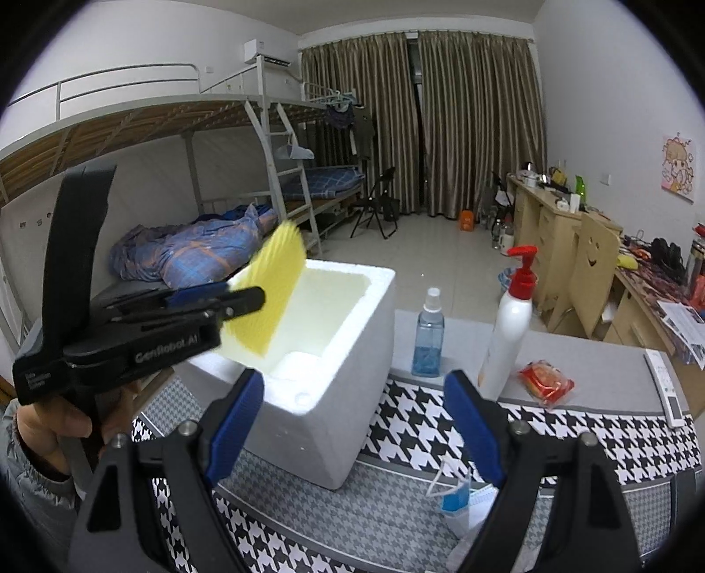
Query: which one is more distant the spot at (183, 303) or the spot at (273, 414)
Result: The spot at (183, 303)
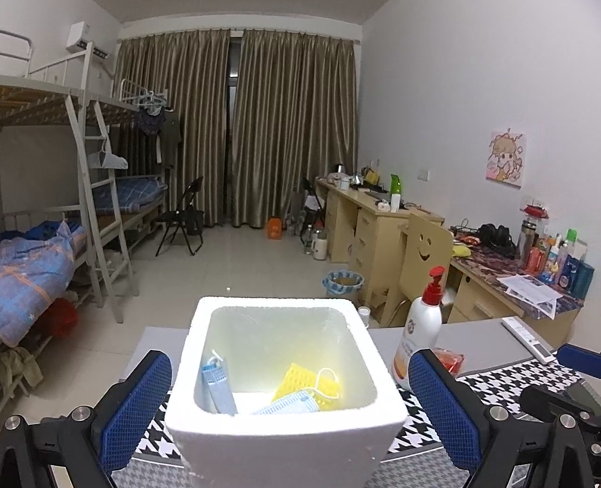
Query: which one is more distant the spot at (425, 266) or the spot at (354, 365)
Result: The spot at (425, 266)
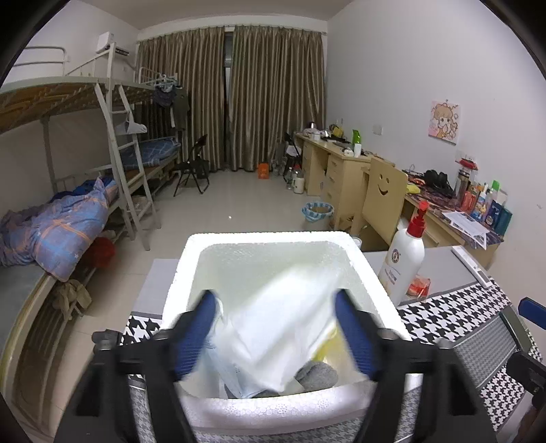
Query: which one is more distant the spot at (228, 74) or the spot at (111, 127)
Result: The spot at (228, 74)
